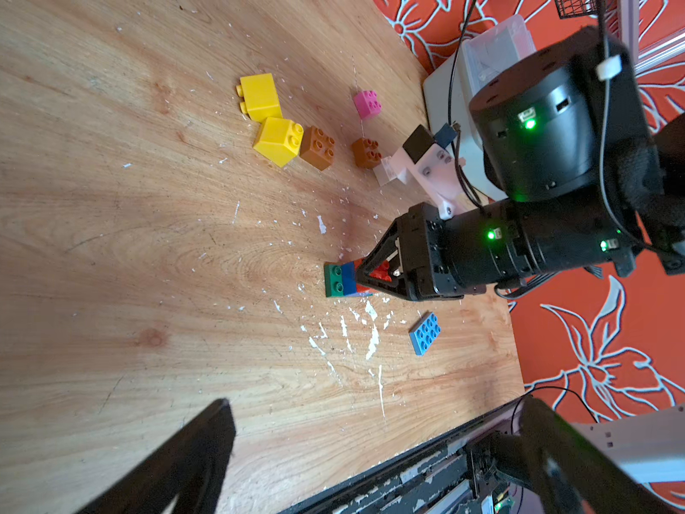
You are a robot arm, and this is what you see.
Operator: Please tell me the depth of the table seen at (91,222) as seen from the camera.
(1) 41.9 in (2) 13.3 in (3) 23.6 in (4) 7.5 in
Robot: (4)
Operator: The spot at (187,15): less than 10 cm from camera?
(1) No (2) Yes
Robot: (1)
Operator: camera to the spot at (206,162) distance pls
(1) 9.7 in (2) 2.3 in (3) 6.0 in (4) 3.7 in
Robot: (1)
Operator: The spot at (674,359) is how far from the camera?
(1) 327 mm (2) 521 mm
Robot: (2)
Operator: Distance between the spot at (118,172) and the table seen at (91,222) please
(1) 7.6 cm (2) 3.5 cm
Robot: (2)
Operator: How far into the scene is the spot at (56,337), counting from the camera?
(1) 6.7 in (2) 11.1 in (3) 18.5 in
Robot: (1)
